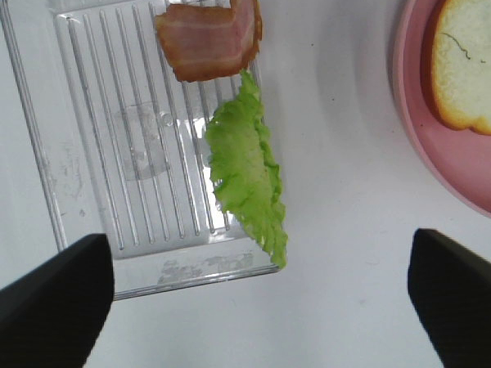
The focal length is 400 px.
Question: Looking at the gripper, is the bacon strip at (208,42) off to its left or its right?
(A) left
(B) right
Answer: A

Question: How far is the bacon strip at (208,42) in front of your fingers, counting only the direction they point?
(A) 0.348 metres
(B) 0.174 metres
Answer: B

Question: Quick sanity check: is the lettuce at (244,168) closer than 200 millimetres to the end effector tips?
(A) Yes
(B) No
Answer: A

